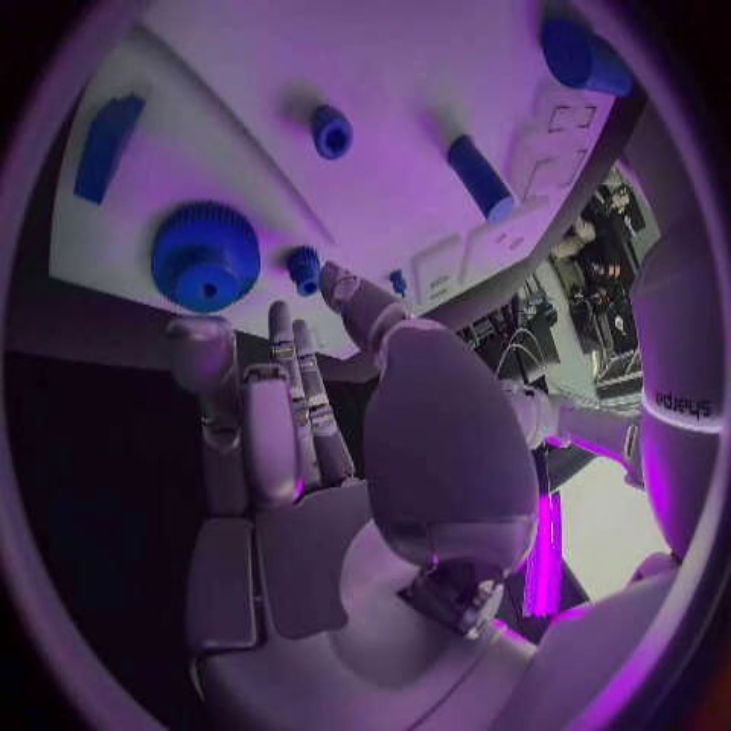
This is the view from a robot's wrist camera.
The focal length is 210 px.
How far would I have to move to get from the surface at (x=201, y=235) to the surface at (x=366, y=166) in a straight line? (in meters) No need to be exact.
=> 0.08 meters.
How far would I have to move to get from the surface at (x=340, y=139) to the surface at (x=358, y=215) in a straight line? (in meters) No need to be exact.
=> 0.06 meters.
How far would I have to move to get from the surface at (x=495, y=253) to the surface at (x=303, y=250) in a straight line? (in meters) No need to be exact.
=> 0.24 meters.
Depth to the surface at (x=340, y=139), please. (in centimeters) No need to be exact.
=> 6 centimeters.
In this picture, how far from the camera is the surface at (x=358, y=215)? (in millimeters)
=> 113 millimeters.
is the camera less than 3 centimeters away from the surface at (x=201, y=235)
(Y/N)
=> N.
